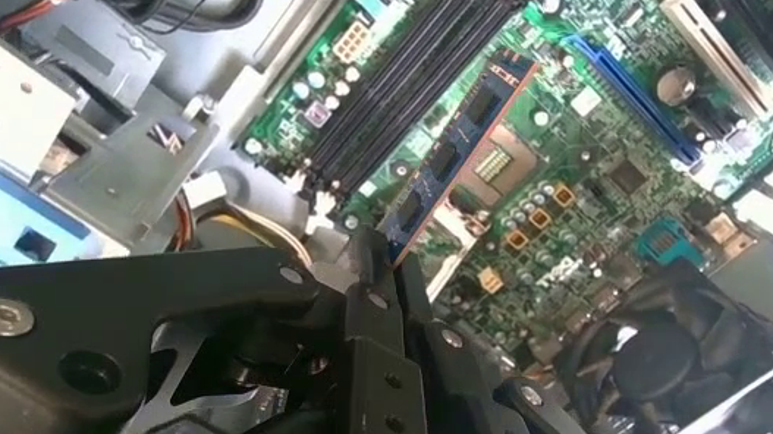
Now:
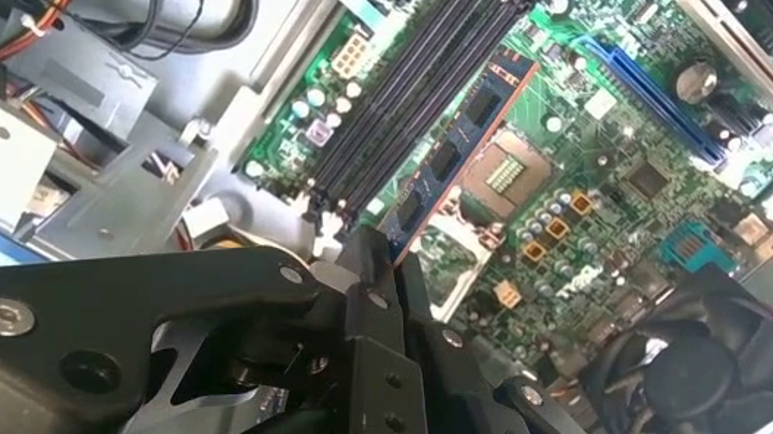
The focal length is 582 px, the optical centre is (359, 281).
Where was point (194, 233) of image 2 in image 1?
[193, 205]
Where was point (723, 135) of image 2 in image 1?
[699, 137]
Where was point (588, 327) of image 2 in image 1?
[566, 316]
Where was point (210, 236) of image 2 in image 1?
[208, 209]
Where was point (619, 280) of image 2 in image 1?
[596, 272]
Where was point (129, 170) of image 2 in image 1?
[135, 138]
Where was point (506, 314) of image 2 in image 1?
[488, 300]
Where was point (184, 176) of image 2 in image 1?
[185, 149]
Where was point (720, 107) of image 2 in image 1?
[698, 111]
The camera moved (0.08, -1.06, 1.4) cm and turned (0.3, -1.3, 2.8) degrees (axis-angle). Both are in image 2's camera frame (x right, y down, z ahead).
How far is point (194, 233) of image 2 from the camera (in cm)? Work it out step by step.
Same point in image 1: (193, 205)
Lens distortion: small
Corrected for the turn = (193, 205) rotated by (-0.3, 1.3, -2.8) degrees = (204, 216)
Disparity in y = 216 - 233 = -17 px
Pixels from centre = 216 - 281 = -65 px
Depth = (focal length * move down - pixels from centre * move ahead) / disparity = (582 * (-1.06) - (-65) * 1.4) / (-17) = (-616.92 - (-91)) / (-17) = -525.92 / (-17) = 30.9 cm
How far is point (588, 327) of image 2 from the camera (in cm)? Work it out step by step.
Same point in image 1: (566, 316)
Lens distortion: small
Corrected for the turn = (566, 316) rotated by (-0.3, 1.3, -2.8) degrees = (583, 309)
Disparity in y = 309 - 327 = -18 px
Pixels from centre = 309 - 281 = 28 px
Depth = (focal length * move down - pixels from centre * move ahead) / disparity = (582 * (-1.06) - 28 * 1.4) / (-18) = (-616.92 - 39.2) / (-18) = -656.12 / (-18) = 36.5 cm
